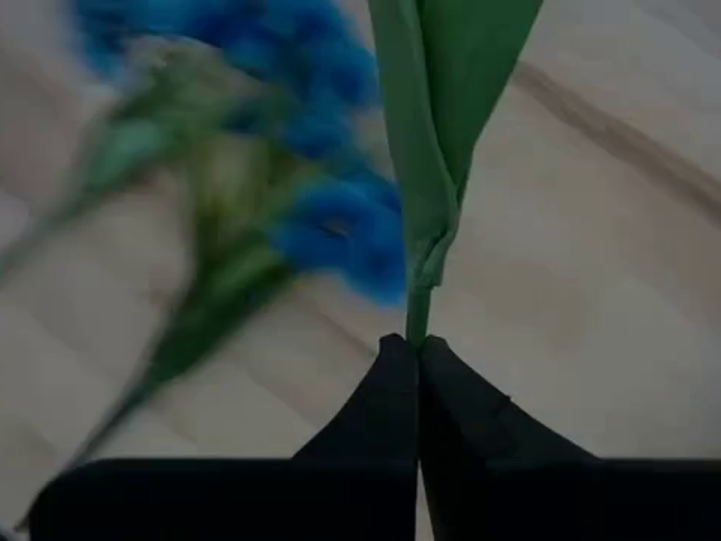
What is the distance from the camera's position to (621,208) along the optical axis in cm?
20.1

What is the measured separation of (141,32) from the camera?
222 millimetres

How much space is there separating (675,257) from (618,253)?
0.023 m

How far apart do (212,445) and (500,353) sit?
0.474 feet

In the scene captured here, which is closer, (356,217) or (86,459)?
(356,217)

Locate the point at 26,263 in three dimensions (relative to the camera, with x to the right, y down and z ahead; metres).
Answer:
(-0.167, -0.003, 0.245)

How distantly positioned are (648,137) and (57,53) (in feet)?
0.887

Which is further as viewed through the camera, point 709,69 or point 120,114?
point 120,114

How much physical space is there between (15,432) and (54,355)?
0.159 feet

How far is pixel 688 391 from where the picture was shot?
0.663ft

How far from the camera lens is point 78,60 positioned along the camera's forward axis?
0.233 m

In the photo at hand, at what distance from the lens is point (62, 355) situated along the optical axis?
24.6cm

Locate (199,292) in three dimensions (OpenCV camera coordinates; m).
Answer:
(-0.075, 0.010, 0.229)

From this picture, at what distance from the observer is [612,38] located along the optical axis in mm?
197

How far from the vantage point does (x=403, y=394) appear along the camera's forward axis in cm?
7.5

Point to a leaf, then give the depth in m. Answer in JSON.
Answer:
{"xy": [448, 90], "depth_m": 0.091}

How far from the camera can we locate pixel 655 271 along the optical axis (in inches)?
7.92
